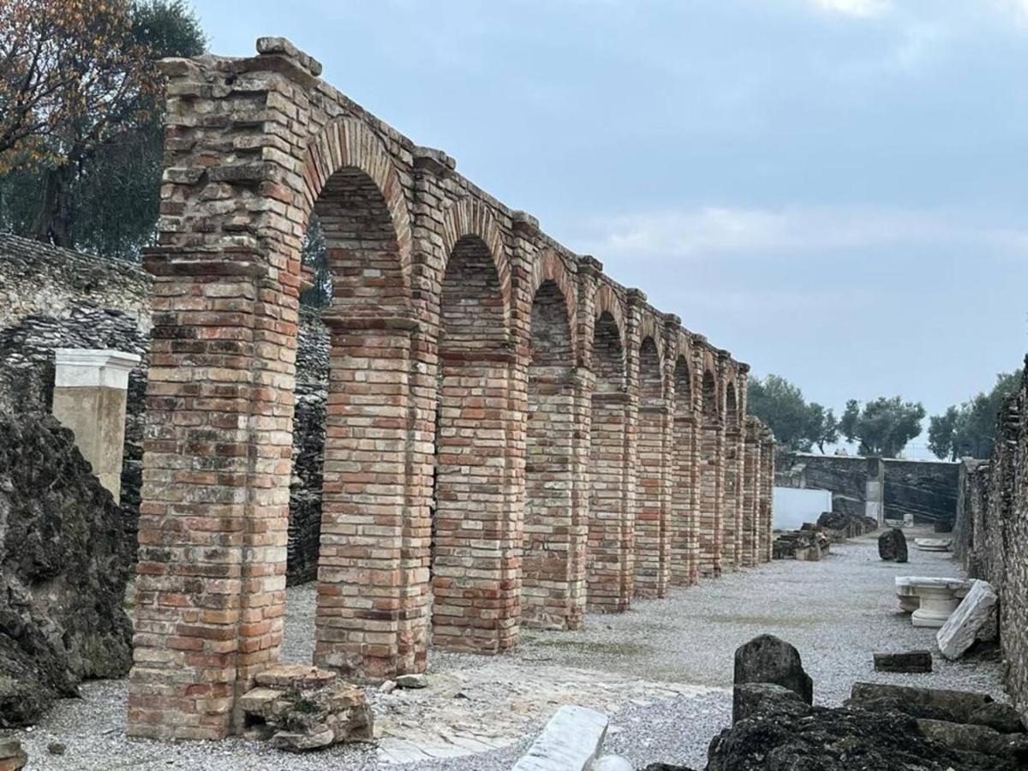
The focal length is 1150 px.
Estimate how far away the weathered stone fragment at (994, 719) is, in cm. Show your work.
Endpoints: (970, 714), (1027, 732)
Real size ≈ 39.3 cm
Apparent size = √((1027 − 970)² + (732 − 714)²) = 60 px
Distance = focal length × real size / apparent size = 1150 × 39.3 / 60 = 753.2 cm
